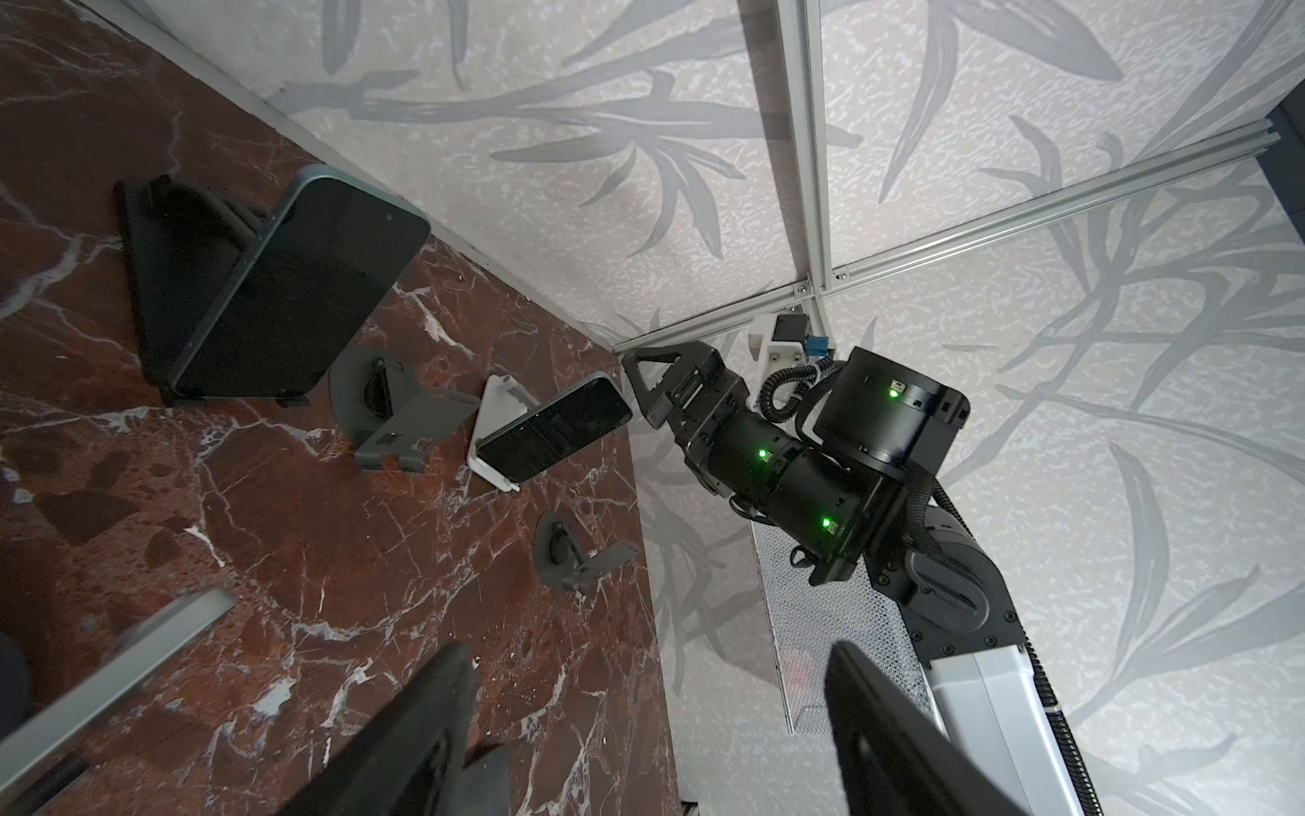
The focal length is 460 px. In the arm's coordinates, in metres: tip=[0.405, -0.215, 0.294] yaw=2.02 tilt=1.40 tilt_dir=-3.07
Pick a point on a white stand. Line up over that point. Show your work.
White stand: pixel (505, 403)
Spot straight below the gripper: (1, 749)
Offset right in the picture ≈ 0.193 m
Offset up in the picture ≈ 0.310 m
Picture right, in the arm's axes = (cos(yaw), sin(yaw)) = (cos(2.02), sin(2.02)) = (-0.434, 0.901)
Picture up, in the arm's axes = (-sin(yaw), cos(yaw)) = (-0.901, -0.434)
Move = offset right * picture right + offset up * picture up = 0.193 * (-0.434, 0.901) + 0.310 * (-0.901, -0.434) = (-0.363, 0.039) m
Goal = tip + move = (0.405, -0.215) + (-0.363, 0.039) = (0.042, -0.176) m
Distance to move = sqrt((-0.363)^2 + 0.039^2) = 0.365 m
Lined up before moving (within 0.02 m)? 0.365 >= 0.02, so no
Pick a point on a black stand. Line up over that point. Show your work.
Black stand: pixel (396, 417)
Spot straight below the gripper: (1, 749)
Offset right in the picture ≈ 0.064 m
Offset up in the picture ≈ 0.186 m
Picture right, in the arm's axes = (cos(yaw), sin(yaw)) = (cos(2.02), sin(2.02)) = (-0.434, 0.901)
Picture up, in the arm's axes = (-sin(yaw), cos(yaw)) = (-0.901, -0.434)
Move = offset right * picture right + offset up * picture up = 0.064 * (-0.434, 0.901) + 0.186 * (-0.901, -0.434) = (-0.195, -0.023) m
Goal = tip + move = (0.405, -0.215) + (-0.195, -0.023) = (0.210, -0.238) m
Distance to move = sqrt((-0.195)^2 + (-0.023)^2) = 0.196 m
Lined up before moving (within 0.02 m)? 0.196 >= 0.02, so no
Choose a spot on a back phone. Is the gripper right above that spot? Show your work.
Back phone: pixel (586, 412)
Spot straight below the gripper: (1, 749)
Offset right in the picture ≈ 0.191 m
Offset up in the picture ≈ 0.259 m
Picture right, in the arm's axes = (cos(yaw), sin(yaw)) = (cos(2.02), sin(2.02)) = (-0.434, 0.901)
Picture up, in the arm's axes = (-sin(yaw), cos(yaw)) = (-0.901, -0.434)
Move = offset right * picture right + offset up * picture up = 0.191 * (-0.434, 0.901) + 0.259 * (-0.901, -0.434) = (-0.316, 0.060) m
Goal = tip + move = (0.405, -0.215) + (-0.316, 0.060) = (0.089, -0.155) m
Distance to move = sqrt((-0.316)^2 + 0.060^2) = 0.322 m
Lined up (within 0.02 m)? 0.322 >= 0.02, so no
